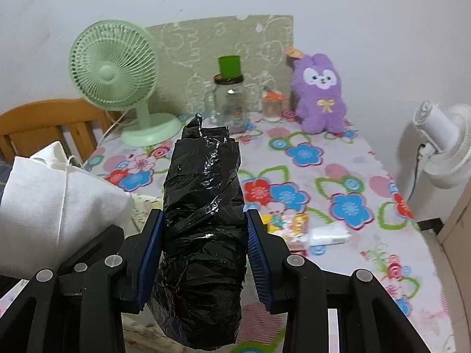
Would the purple plush take up more of the picture if it were relocated to the black plastic bag roll's position?
(A) no
(B) yes
Answer: B
From the camera's view, to catch the purple plush before it topples sideways into the green fan, put the support on its right or left side?
(A) left
(B) right
Answer: A
Which way do you tap the purple plush, right or left in this view, to close the gap between it and the green fan?
(A) left
(B) right
Answer: A
If only a small patch of counter is free, is the black plastic bag roll the worse one to put there rather than the purple plush?
(A) yes
(B) no
Answer: B
If the ratio of the length of the purple plush to the length of the black plastic bag roll were reported as less than 1, would that be an error?
(A) yes
(B) no
Answer: A
Would the camera flash's light be stronger by the time it reached the purple plush than at the black plastic bag roll?
(A) yes
(B) no
Answer: B
